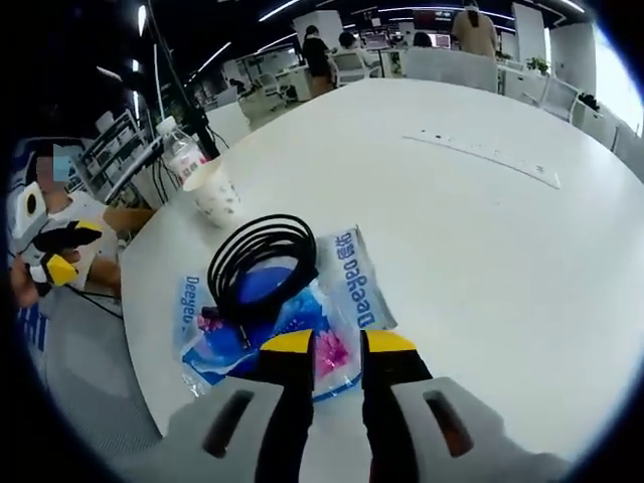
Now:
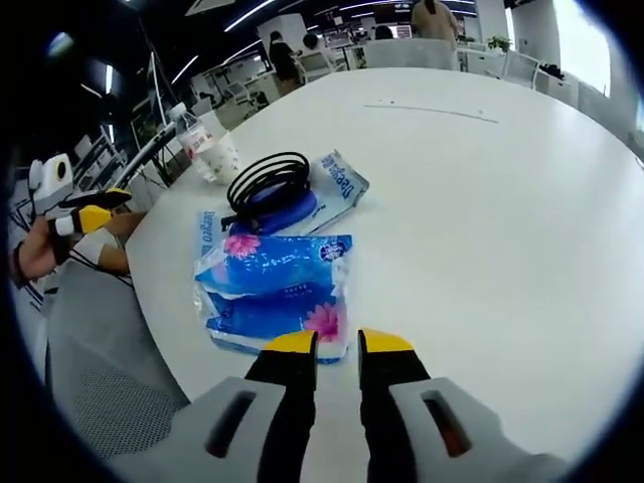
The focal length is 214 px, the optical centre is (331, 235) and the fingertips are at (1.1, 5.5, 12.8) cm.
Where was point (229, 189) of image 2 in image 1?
[212, 264]
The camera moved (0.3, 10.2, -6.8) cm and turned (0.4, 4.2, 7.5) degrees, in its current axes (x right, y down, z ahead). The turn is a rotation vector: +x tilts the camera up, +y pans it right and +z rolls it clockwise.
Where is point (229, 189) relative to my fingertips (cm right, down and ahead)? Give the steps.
In image 1: (212, 264)
Lens distortion: too large to triangulate
Estimated depth ≈ 23.7 cm
Right of the camera ≈ -12.4 cm
Down from the camera ≈ -5.7 cm
From the fingertips = (right, down, depth) - fingertips = (-12.4, -5.7, 23.7) - (1.1, 5.5, 12.8) = (-13.5, -11.2, 10.9) cm
Between the fingers? no
